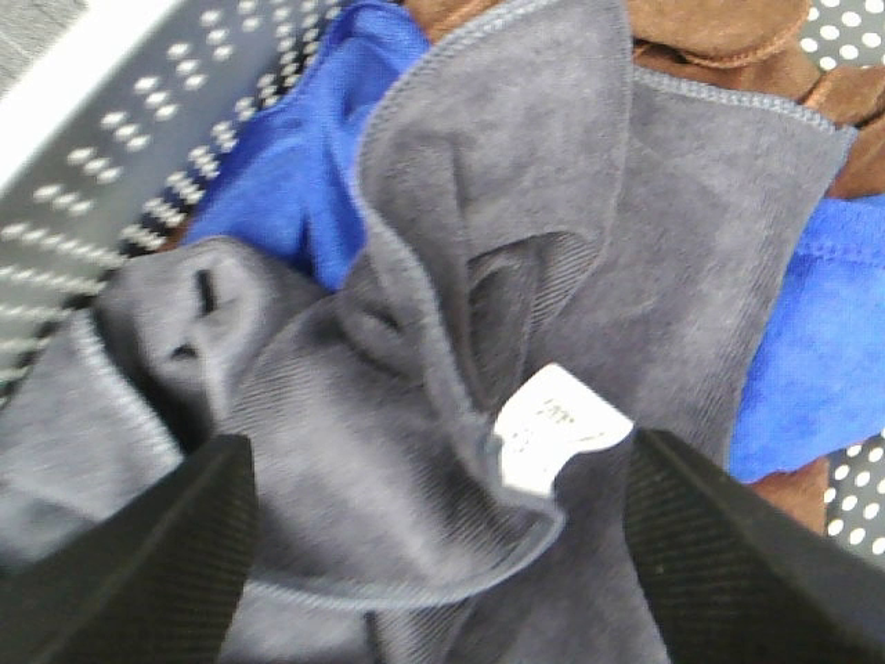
- fingertip-to-bright blue cloth at (x=291, y=166) lateral offset: Left: 2 inches
- Vertical TCP aim correction toward the bright blue cloth at (x=291, y=166) (wrist cam): Up
- the bright blue cloth at (x=291, y=166) depth along approach from the jaw tips: 5 inches
- distance from fingertips to the grey perforated basket at (x=82, y=152): 4 inches
- up-down alignment to the brown cloth at (x=721, y=26), tool frame: Up: 3 inches
- gripper move to the towel at (x=622, y=251) (L/R, U/D, F/B): Right: 2 inches, up: 0 inches, forward: 4 inches
- required lateral move for the brown cloth at (x=721, y=26): Right
